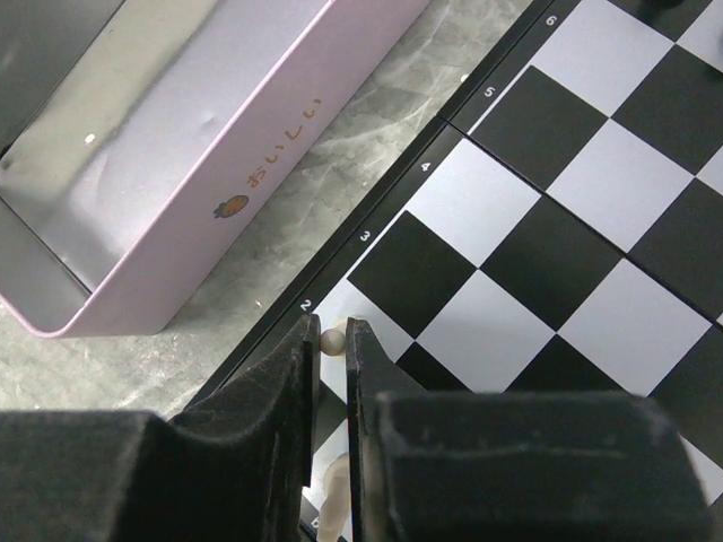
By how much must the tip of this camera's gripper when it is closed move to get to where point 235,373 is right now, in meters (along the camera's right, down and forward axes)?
(-0.037, 0.019, 0.027)

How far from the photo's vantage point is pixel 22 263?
0.604 feet

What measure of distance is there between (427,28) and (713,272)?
0.434ft

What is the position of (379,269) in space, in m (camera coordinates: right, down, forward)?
(0.006, -0.001, 0.169)

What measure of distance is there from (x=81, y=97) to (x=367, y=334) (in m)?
0.179

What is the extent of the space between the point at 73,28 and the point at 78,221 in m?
0.083

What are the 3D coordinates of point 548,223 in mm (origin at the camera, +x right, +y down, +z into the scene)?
(61, -16, 160)

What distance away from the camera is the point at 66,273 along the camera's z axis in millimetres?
205

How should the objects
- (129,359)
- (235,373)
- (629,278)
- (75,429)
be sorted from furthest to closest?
(129,359) > (235,373) > (629,278) > (75,429)

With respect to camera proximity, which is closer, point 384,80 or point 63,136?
point 384,80

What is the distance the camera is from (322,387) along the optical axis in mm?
168

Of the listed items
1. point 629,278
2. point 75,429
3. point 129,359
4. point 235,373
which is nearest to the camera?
point 75,429

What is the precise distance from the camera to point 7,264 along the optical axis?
176 millimetres

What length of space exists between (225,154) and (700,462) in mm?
171

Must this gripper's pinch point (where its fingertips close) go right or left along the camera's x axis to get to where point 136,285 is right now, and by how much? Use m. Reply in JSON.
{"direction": "left", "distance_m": 0.068}

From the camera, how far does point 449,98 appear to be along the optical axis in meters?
0.187

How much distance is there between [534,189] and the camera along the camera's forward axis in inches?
6.38

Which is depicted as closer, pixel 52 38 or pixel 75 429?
pixel 75 429

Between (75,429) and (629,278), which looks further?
(629,278)

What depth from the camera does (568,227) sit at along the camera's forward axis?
0.159 meters

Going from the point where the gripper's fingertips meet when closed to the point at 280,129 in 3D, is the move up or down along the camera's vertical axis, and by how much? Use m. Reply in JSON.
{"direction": "up", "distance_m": 0.067}

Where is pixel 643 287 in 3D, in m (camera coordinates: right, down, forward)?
(0.087, 0.005, 0.153)

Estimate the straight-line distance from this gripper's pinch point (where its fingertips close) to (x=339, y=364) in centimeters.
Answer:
2.3

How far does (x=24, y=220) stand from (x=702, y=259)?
263mm

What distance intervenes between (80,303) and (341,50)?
13.9 centimetres

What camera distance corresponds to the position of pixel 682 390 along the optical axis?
148 millimetres

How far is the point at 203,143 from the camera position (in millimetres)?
203
